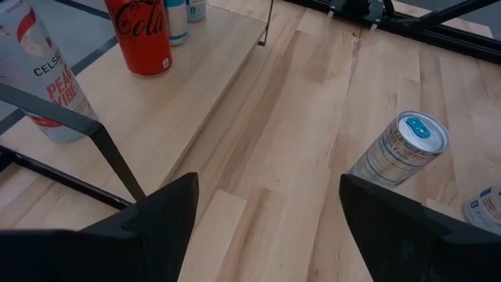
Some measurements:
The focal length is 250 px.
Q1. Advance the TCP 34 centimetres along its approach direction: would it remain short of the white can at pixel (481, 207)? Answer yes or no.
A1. No.

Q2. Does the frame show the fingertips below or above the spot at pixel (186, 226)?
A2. In the frame, the fingertips are above the spot at pixel (186, 226).

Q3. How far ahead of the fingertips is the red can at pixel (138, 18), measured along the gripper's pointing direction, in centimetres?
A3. 23.3 centimetres in the pointing direction.

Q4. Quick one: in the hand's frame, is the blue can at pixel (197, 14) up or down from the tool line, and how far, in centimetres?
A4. The up/down offset of the blue can at pixel (197, 14) from the tool axis, in the gripper's frame, is 12.0 centimetres up.

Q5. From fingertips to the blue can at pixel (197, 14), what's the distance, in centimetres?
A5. Roughly 44.5 centimetres.

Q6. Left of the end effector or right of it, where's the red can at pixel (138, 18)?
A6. Should be left.

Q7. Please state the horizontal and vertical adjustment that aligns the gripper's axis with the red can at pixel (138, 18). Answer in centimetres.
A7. In the gripper frame, pointing the fingers straight at the red can at pixel (138, 18) calls for a shift of 14.7 centimetres to the left and 9.3 centimetres up.

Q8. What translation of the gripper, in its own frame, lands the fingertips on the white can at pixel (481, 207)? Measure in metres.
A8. It's 0.286 metres to the right, 0.134 metres down and 0.183 metres forward.

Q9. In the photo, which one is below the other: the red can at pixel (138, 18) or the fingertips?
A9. The fingertips appear below the red can at pixel (138, 18) in the photo.

